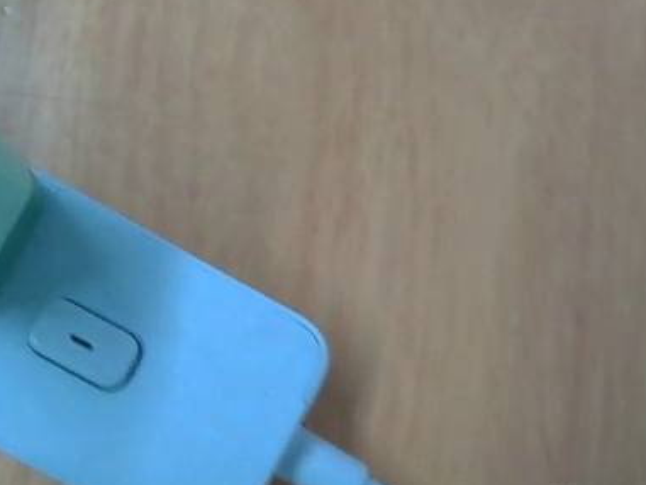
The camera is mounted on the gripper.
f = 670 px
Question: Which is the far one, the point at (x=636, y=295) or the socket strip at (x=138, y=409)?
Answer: The point at (x=636, y=295)

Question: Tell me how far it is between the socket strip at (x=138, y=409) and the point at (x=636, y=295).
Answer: 11 cm

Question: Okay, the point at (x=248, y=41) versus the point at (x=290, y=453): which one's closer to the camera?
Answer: The point at (x=290, y=453)

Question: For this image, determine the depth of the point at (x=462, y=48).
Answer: 16 cm

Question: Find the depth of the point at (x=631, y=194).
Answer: 16 cm

